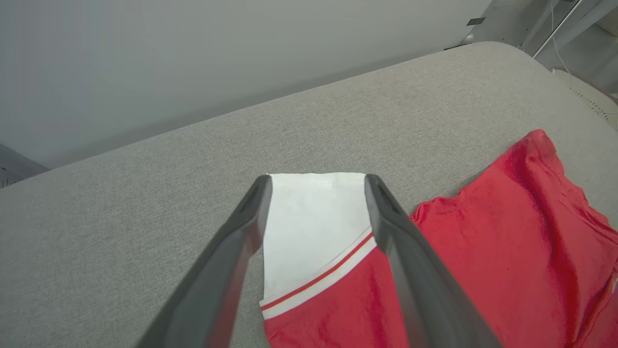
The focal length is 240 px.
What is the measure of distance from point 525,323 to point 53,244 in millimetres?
474

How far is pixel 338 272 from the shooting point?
0.734 ft

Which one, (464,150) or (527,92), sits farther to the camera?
(527,92)

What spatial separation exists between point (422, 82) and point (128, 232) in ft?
1.48

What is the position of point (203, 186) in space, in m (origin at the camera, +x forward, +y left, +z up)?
(0.259, 0.116, -0.024)

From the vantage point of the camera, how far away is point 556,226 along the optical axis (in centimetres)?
25.3

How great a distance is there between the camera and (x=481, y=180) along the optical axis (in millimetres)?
272

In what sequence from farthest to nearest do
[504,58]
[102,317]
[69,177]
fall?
[504,58]
[69,177]
[102,317]

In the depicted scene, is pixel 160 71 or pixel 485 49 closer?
pixel 160 71

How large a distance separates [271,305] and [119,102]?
47.2cm

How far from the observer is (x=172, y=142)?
0.30m

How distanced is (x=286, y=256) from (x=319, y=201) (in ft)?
0.22

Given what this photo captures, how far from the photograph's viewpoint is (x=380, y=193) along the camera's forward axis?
0.09 m

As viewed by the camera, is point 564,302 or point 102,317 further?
point 564,302

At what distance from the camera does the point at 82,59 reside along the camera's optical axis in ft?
1.17

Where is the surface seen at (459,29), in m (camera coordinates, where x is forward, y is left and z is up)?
(0.645, -0.422, 0.379)

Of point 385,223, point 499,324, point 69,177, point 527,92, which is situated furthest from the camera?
point 527,92

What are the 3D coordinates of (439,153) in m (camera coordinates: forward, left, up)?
(0.307, -0.171, 0.015)

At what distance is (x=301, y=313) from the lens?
20.5 centimetres

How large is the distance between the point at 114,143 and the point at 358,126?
1.746ft

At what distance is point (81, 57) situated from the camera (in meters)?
0.35

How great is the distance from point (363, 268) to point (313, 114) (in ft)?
0.68

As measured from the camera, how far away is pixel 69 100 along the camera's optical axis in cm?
39.9
